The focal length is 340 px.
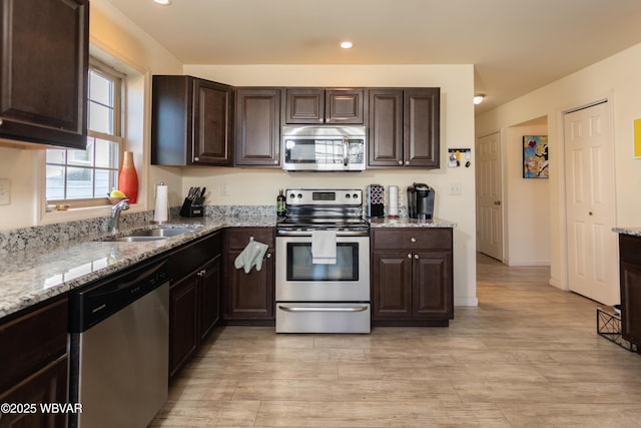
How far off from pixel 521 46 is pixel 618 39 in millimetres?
786

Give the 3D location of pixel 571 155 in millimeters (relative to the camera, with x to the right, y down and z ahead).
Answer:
(2860, -662, 3830)

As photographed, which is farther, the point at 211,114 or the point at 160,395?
the point at 211,114

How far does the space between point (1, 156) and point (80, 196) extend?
2.18 feet

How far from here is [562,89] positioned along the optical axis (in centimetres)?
393

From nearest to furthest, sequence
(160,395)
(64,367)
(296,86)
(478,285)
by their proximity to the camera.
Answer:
(64,367)
(160,395)
(296,86)
(478,285)

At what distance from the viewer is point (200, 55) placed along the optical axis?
3260 mm

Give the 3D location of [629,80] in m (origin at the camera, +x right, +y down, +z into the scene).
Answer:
(2.86, -1.23, 3.12)

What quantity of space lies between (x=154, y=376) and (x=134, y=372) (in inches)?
7.6

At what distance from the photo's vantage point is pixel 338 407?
181cm

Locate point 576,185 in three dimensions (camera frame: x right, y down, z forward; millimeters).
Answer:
(2881, -316, 3783)

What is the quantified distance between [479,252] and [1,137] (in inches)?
259

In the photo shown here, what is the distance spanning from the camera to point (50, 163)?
6.52 ft

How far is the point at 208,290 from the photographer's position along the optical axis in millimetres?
2488

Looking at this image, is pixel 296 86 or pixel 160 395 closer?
pixel 160 395

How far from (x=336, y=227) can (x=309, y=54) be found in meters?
1.69

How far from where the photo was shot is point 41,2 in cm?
134

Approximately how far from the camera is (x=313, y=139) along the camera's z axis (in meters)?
3.08

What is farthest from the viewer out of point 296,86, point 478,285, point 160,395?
point 478,285

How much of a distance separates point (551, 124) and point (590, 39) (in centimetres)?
137

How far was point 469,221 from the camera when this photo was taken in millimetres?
3449

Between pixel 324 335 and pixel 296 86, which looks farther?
pixel 296 86

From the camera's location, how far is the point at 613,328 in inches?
106
